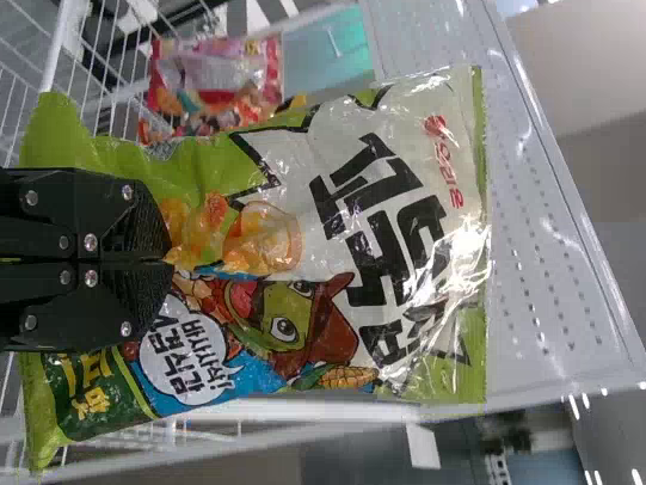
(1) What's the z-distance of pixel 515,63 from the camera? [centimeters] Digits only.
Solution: 62.8
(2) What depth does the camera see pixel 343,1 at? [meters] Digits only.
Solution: 0.809
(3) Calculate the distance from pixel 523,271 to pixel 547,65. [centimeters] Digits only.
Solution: 165.0
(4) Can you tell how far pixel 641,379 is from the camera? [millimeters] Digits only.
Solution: 423
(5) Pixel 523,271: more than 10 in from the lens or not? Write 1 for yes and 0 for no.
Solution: 1
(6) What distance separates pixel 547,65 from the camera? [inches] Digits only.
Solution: 72.1
